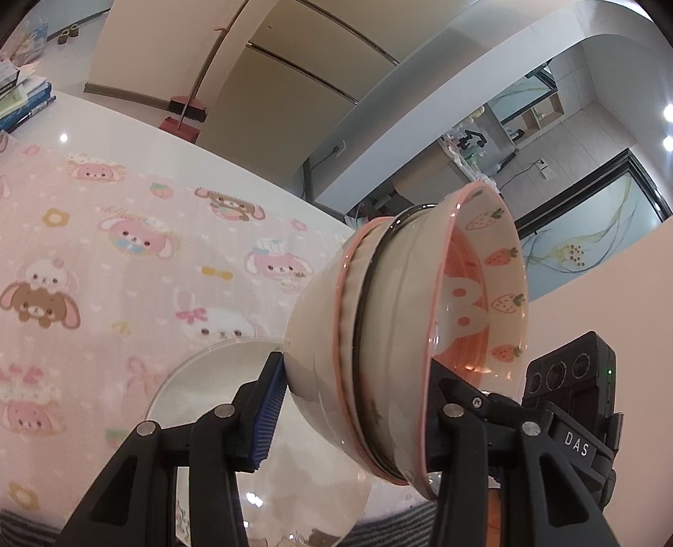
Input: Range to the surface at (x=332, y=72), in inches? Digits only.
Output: 33.0
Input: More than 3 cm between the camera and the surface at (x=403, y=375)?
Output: yes
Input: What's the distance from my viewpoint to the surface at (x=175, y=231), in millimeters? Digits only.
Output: 256
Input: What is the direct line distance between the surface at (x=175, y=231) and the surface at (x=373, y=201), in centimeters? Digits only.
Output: 203.7
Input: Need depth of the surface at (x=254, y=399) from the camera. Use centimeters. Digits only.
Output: 8.2
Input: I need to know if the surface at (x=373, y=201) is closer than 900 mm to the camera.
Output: no
